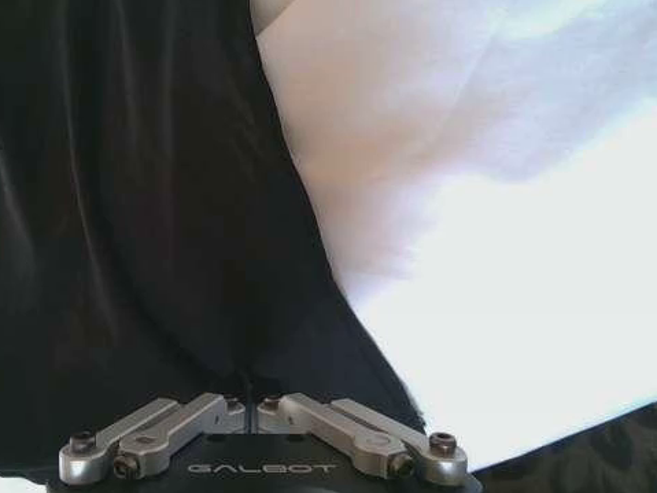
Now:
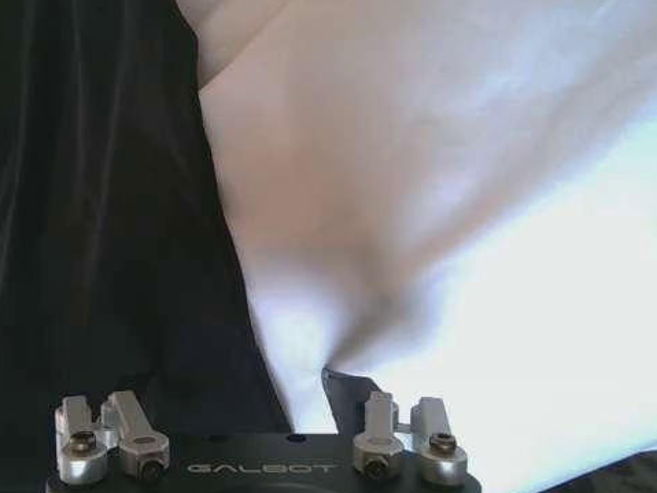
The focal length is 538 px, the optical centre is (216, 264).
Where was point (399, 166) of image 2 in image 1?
[471, 97]
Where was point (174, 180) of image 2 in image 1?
[235, 125]
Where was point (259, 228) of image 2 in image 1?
[325, 168]
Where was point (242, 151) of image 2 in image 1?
[304, 92]
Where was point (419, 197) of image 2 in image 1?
[492, 126]
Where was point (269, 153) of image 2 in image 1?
[333, 92]
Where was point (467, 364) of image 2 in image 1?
[541, 293]
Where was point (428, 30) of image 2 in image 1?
out of view
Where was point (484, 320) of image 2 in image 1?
[560, 248]
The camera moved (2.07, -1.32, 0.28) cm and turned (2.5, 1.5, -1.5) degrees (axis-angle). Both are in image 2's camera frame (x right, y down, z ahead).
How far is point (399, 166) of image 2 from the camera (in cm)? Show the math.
Match in image 1: (471, 97)
Lens distortion: small
Corrected for the turn = (471, 97) rotated by (-2.5, -1.5, 1.5) degrees = (455, 131)
Disparity in x = 455 - 399 = 56 px
Pixels from centre = 455 - 216 = 239 px
Depth = (focal length * move right - pixels from centre * move ahead) / disparity = (538 * 2.07 - 239 * 0.28) / 56 = (1113.66 - 66.92) / 56 = 1046.74 / 56 = 18.7 cm
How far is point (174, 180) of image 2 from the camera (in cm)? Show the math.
Match in image 1: (235, 125)
Lens distortion: small
Corrected for the turn = (235, 125) rotated by (-2.5, -1.5, 1.5) degrees = (224, 150)
Disparity in x = 224 - 174 = 50 px
Pixels from centre = 224 - 216 = 8 px
Depth = (focal length * move right - pixels from centre * move ahead) / disparity = (538 * 2.07 - 8 * 0.28) / 50 = (1113.66 - 2.24) / 50 = 1111.42 / 50 = 22.2 cm
